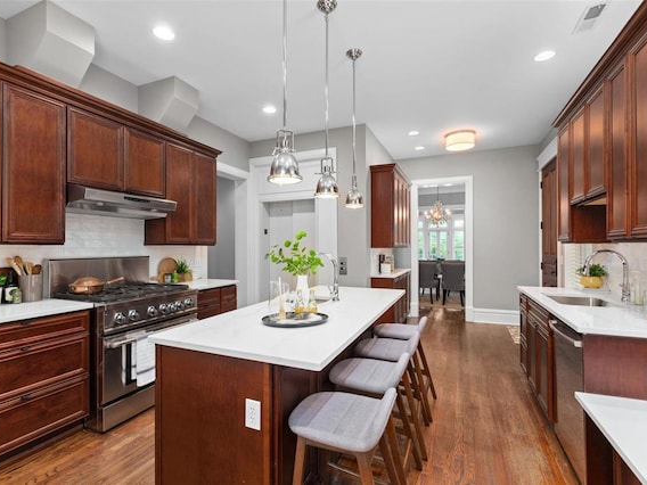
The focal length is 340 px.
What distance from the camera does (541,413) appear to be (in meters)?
2.78

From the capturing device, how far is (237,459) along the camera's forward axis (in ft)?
4.79

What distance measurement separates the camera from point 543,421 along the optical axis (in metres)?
2.66

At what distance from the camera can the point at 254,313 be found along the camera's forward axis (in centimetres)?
222

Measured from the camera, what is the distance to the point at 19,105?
2.19m

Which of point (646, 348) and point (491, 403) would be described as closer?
point (646, 348)

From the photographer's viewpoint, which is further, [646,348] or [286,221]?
[286,221]

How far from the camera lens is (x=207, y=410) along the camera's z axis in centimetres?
152

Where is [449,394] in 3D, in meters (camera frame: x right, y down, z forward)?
(1.14, 1.39, 3.13)

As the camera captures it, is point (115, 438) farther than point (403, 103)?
No

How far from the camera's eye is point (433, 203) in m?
10.6

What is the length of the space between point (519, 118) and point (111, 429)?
5542mm

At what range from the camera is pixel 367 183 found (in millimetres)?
4813

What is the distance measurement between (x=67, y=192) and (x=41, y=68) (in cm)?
90

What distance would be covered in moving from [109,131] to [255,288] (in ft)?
10.0

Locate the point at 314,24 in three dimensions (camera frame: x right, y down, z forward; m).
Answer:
(-0.07, -1.65, 2.55)

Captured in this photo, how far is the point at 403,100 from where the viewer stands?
154 inches

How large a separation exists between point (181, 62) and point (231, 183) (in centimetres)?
273

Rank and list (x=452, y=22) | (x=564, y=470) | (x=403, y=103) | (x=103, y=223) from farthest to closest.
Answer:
(x=403, y=103) > (x=103, y=223) > (x=452, y=22) > (x=564, y=470)

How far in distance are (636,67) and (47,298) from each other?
4.07 meters

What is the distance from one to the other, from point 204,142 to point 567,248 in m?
4.75

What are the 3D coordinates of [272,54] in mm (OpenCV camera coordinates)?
(-447, -1645, 2933)

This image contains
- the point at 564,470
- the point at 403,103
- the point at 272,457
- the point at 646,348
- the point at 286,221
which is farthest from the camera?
the point at 286,221
